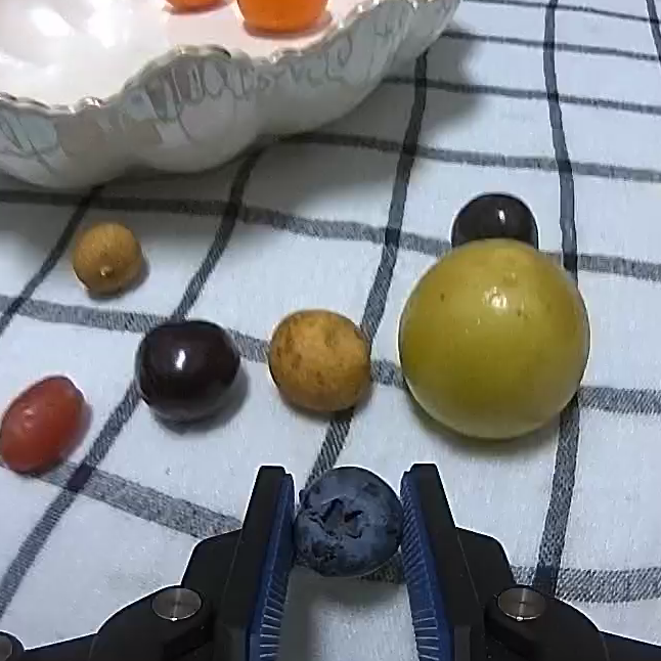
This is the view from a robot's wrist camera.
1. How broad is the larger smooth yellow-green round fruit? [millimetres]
About 45 millimeters across.
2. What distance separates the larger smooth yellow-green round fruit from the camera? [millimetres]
The depth is 135 millimeters.
